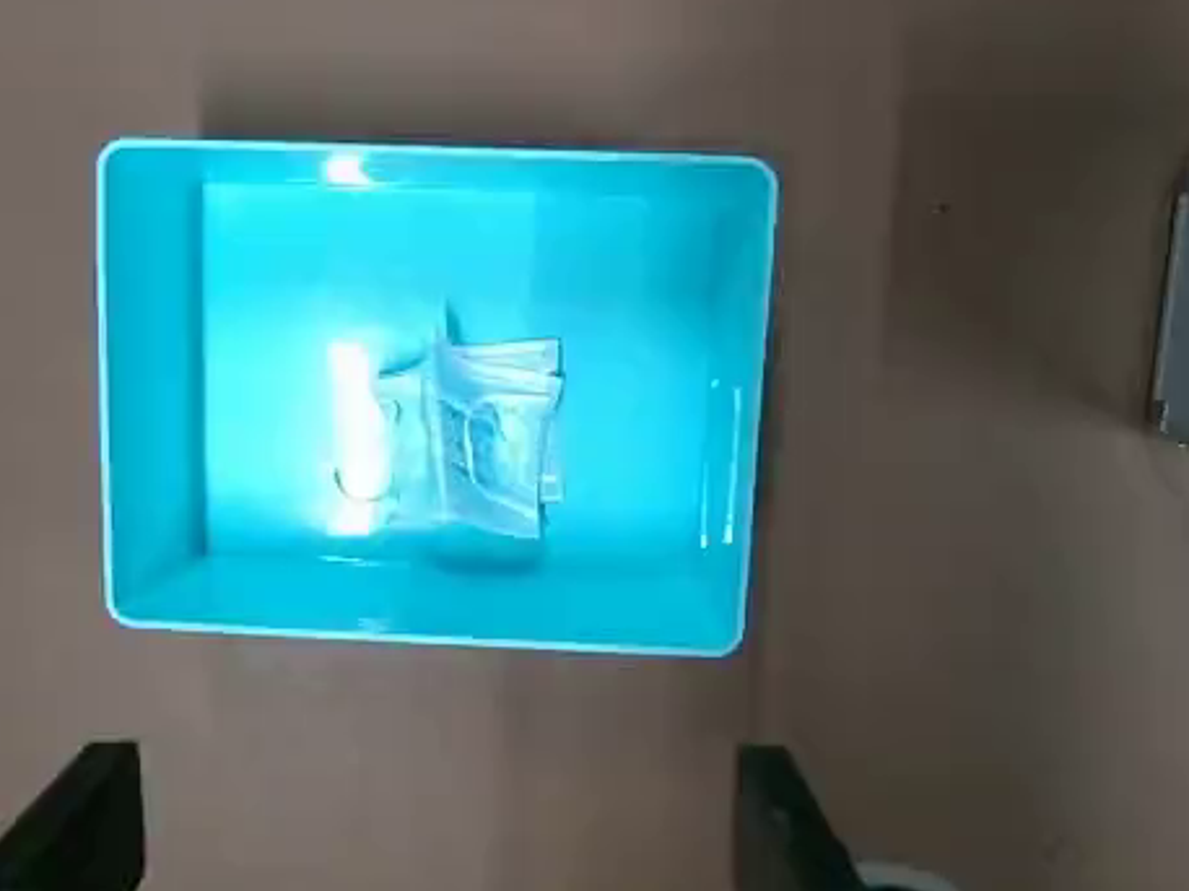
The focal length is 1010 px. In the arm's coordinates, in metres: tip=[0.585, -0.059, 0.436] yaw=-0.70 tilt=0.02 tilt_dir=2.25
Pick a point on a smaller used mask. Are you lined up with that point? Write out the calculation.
Smaller used mask: at (489, 437)
Going straight down, the gripper lands at: (513, 432)
Offset right in the image: about -0.014 m
Offset up in the image: about -0.003 m
Image right, in the arm's axes = (cos(yaw), sin(yaw)) = (cos(-0.70), sin(-0.70)) = (0.765, -0.644)
Image up, in the arm's axes = (-sin(yaw), cos(yaw)) = (0.644, 0.765)
Move = offset right * image right + offset up * image up = -0.014 * (0.765, -0.644) + (-0.003) * (0.644, 0.765) = (-0.013, 0.007) m
Goal = tip + move = (0.585, -0.059) + (-0.013, 0.007) = (0.572, -0.052) m
Length of the move = sqrt((-0.013)^2 + 0.007^2) = 0.015 m
Lined up (within 0.02 m)? 0.015 < 0.02, so yes
